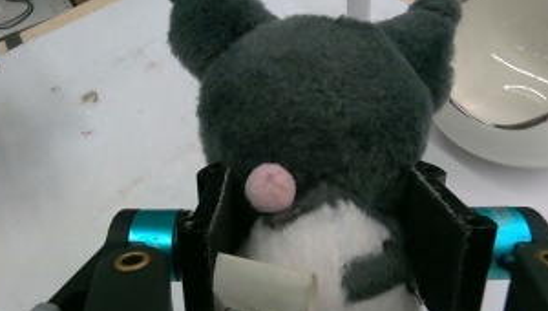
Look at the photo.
Work out how far the surface at <147, 289> is from the camera's viewpoint. Measure in cm. -> 6.0 centimeters
Is a grey plush toy visible? -> yes
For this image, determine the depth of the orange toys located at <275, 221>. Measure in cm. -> not found
distance from camera to the surface at <335, 229>? Measure in cm. -> 7.3 centimeters
